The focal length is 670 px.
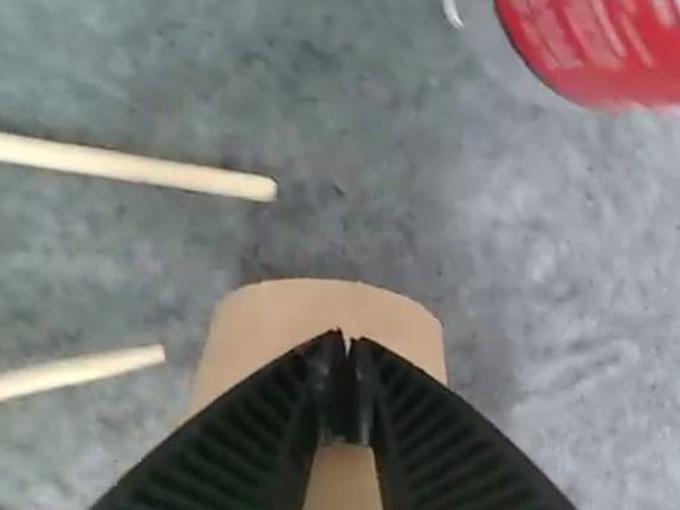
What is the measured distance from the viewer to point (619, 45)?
0.328 feet

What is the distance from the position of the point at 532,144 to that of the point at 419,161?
0.032m

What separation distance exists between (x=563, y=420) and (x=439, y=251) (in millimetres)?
70

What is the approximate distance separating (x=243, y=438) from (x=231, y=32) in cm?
9.7

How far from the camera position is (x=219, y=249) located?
171 millimetres

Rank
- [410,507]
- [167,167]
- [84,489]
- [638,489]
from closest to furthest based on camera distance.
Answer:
[410,507] < [167,167] < [84,489] < [638,489]

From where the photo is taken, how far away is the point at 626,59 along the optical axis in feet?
0.332

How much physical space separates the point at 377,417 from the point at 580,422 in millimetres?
117

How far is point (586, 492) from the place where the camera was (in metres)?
0.212

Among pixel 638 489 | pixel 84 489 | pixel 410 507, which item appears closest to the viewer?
pixel 410 507

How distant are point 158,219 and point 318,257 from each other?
0.131 feet

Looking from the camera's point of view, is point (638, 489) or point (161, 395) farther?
point (638, 489)

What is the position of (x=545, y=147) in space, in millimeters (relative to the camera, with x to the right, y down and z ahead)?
(56, -29, 179)

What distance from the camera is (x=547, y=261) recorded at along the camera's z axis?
18.8cm

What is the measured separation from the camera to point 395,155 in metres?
0.172

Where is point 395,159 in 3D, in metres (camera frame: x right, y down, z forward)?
(0.014, -0.024, 0.173)

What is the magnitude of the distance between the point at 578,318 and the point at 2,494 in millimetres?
160

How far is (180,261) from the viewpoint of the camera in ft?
0.557

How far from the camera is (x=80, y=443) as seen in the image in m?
0.178

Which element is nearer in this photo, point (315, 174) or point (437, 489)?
point (437, 489)

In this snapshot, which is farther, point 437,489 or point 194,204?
point 194,204

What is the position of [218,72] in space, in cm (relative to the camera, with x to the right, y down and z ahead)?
(-2.8, -4.2, 16.0)

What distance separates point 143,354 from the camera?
16.4cm
